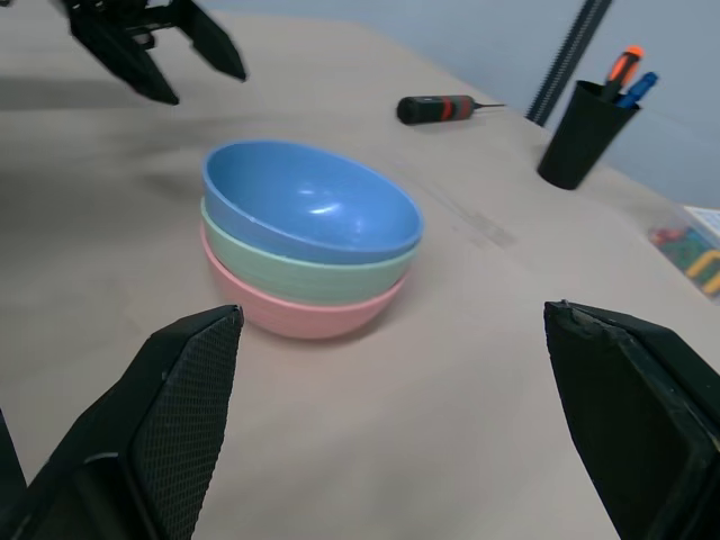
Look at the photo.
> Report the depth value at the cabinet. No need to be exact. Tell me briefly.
I don't see the cabinet anywhere in the frame.
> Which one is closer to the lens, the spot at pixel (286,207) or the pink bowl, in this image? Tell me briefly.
The nearer one is the pink bowl.
